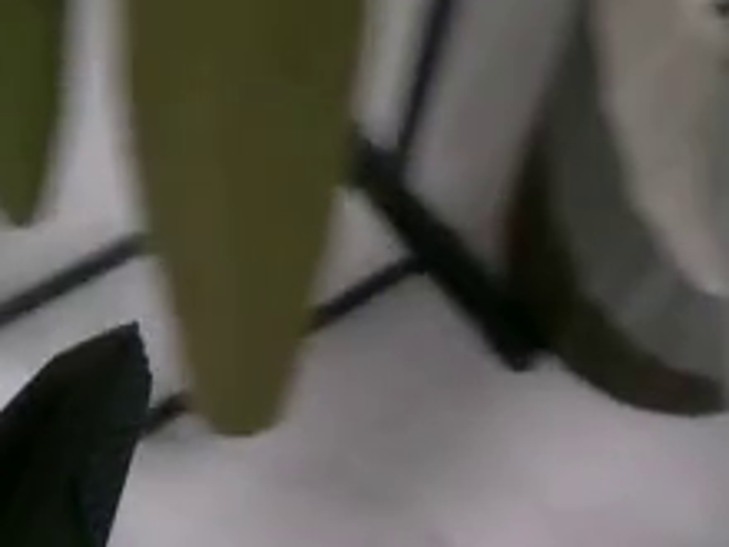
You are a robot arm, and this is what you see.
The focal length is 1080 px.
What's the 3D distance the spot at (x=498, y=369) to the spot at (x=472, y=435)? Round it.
about 7cm
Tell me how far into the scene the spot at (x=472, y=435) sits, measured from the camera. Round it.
about 93cm
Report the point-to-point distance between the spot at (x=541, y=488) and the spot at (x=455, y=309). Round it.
about 18cm
